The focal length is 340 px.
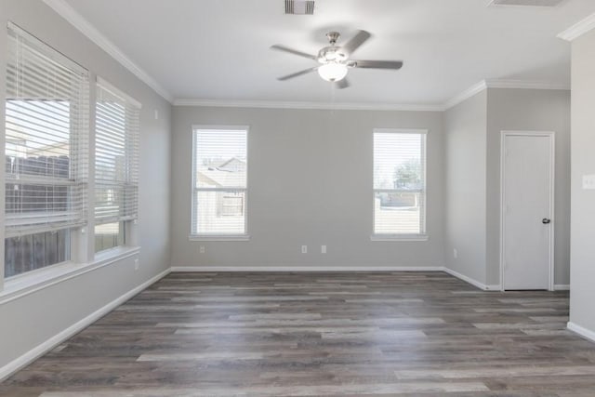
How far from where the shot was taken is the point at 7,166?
2.24 metres

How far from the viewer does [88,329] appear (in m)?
3.01

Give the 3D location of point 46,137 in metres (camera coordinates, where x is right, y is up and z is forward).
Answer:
(-1.93, 0.47, 2.58)

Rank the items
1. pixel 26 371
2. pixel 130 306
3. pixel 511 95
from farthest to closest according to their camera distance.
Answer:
1. pixel 511 95
2. pixel 130 306
3. pixel 26 371

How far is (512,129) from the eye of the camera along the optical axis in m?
4.35

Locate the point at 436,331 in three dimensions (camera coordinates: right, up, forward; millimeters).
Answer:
(1246, -1192, 3016)

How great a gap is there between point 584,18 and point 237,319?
402 centimetres

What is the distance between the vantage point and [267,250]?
17.7 ft

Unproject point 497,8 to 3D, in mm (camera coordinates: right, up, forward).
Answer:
(1597, 1512, 2682)

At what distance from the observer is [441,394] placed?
2070 millimetres

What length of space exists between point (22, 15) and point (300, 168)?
3.74m

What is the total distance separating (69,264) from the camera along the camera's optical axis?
3.01 m

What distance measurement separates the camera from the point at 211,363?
244cm

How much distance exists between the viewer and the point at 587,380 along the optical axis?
2240mm

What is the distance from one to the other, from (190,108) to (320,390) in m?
4.54

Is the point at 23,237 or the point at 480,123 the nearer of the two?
the point at 23,237

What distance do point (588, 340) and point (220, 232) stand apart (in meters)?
4.54

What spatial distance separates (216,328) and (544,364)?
2609mm

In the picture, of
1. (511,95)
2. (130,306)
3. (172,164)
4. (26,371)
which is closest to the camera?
(26,371)

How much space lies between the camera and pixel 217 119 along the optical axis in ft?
17.5

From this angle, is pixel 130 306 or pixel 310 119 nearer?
pixel 130 306

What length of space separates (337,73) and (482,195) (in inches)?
107

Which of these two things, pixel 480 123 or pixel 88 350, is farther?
pixel 480 123
